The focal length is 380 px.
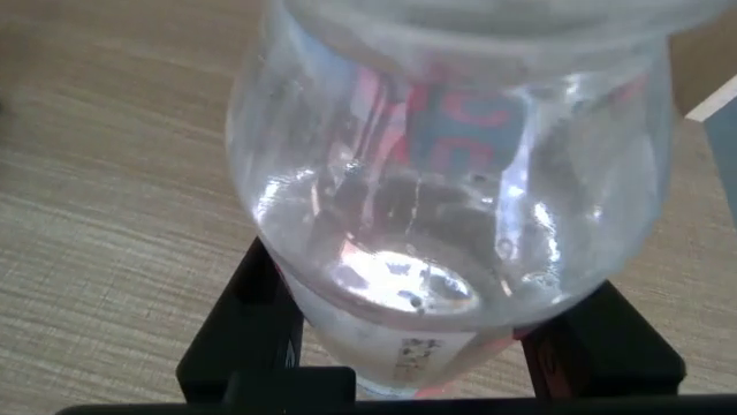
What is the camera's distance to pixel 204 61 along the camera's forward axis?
0.26 meters

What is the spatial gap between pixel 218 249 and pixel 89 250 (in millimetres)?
61

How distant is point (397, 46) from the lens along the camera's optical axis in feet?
0.90

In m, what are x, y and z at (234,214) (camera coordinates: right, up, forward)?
(-0.072, -0.005, 0.203)

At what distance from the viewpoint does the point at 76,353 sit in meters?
0.16

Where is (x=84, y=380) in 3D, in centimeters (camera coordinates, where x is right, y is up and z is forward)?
(-11.8, -7.3, 15.5)

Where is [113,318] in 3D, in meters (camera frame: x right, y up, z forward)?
(-0.115, -0.051, 0.169)

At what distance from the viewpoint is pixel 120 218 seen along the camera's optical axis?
194mm

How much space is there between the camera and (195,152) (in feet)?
0.72

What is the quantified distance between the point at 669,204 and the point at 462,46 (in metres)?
0.18

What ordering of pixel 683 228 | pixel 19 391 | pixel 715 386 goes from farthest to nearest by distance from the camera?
pixel 683 228 > pixel 715 386 > pixel 19 391

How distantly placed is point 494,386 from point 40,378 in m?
0.20

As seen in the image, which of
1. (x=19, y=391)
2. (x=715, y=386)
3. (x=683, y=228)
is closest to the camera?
(x=19, y=391)

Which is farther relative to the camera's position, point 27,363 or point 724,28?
point 724,28

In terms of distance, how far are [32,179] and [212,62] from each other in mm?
128

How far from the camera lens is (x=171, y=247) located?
19.0 centimetres

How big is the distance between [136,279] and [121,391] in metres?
0.05

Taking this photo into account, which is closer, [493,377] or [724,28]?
[493,377]

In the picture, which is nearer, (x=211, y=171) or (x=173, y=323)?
(x=173, y=323)

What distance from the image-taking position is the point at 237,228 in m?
0.20

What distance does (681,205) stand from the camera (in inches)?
9.75

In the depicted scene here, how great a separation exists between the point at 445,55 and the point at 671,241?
19.4 centimetres

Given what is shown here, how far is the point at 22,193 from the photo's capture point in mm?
194
